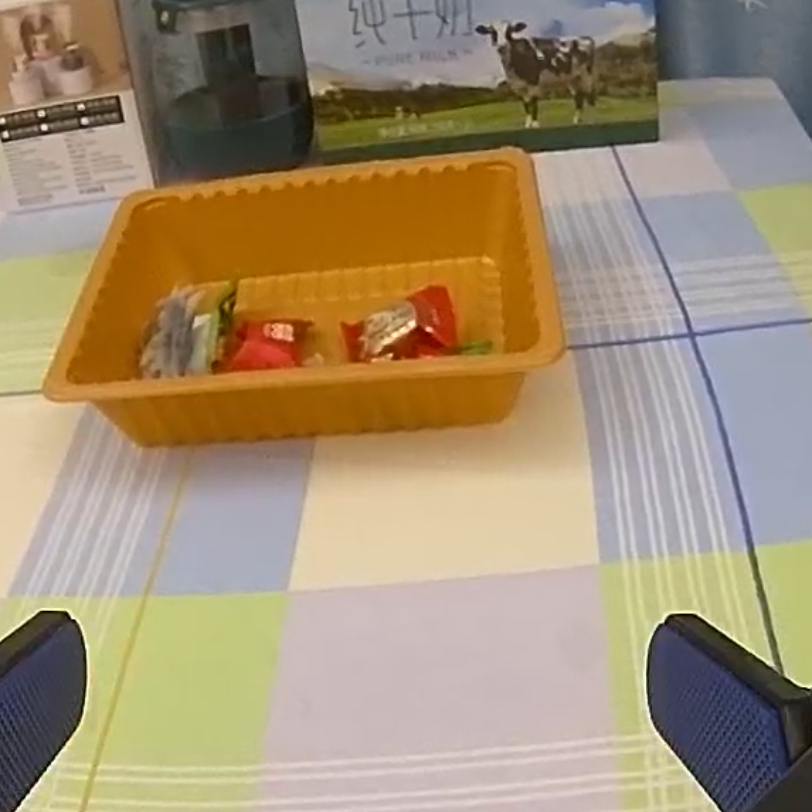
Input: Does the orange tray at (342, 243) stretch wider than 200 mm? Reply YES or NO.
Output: YES
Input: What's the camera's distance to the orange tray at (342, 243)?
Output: 706 mm
